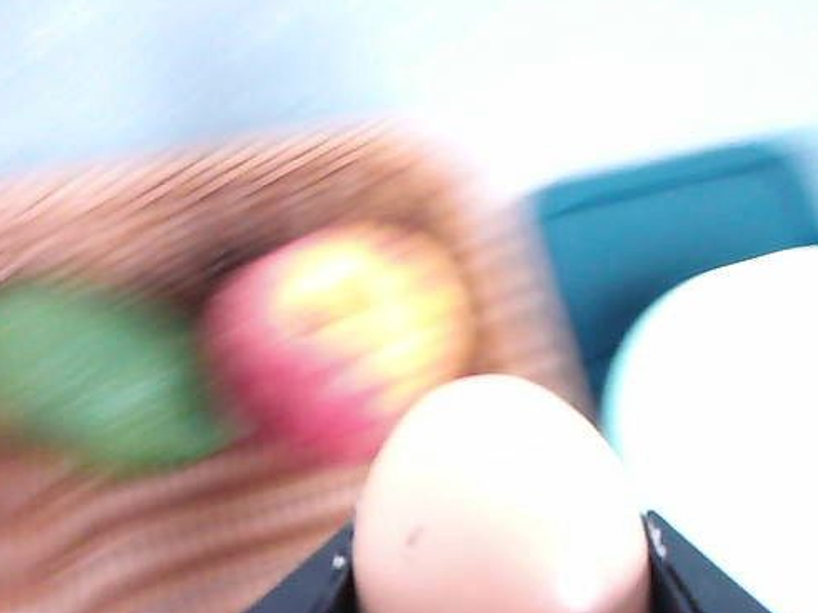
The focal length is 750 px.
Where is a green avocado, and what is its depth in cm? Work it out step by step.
Pixel: (80, 370)
Endpoints: (76, 455), (123, 297)
Apparent size = √((123 - 76)² + (455 - 297)²) = 165 px
True size ≈ 5.4 cm
Depth = focal length · true size / apparent size = 750 · 5.4 / 165 = 24.5 cm
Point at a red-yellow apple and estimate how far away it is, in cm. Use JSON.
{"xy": [347, 323], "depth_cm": 23.3}
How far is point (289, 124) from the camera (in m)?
0.338
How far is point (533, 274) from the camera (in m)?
0.339
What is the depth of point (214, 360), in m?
0.255
